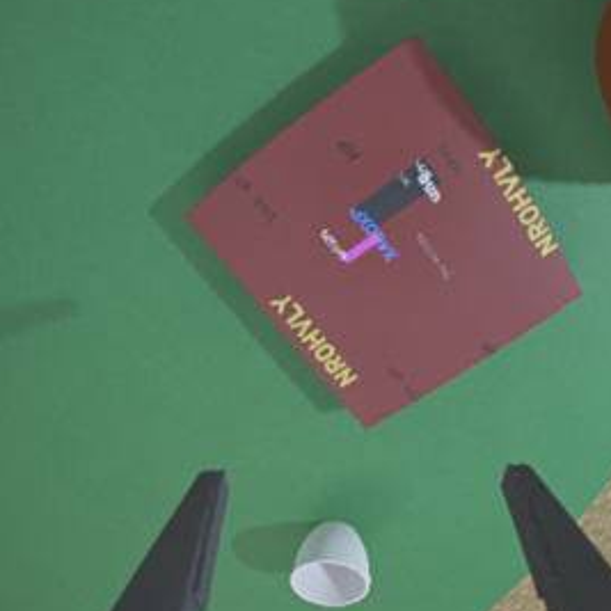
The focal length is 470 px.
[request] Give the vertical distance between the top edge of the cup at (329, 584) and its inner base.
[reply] Around 4.4 centimetres
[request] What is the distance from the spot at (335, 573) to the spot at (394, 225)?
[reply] Around 28.5 centimetres
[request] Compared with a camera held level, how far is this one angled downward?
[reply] Around 68 deg
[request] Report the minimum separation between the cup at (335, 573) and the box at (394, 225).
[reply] Around 10.5 centimetres
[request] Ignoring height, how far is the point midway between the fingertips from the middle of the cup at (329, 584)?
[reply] Around 22.4 centimetres
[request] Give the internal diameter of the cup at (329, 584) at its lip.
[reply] Around 5.6 centimetres
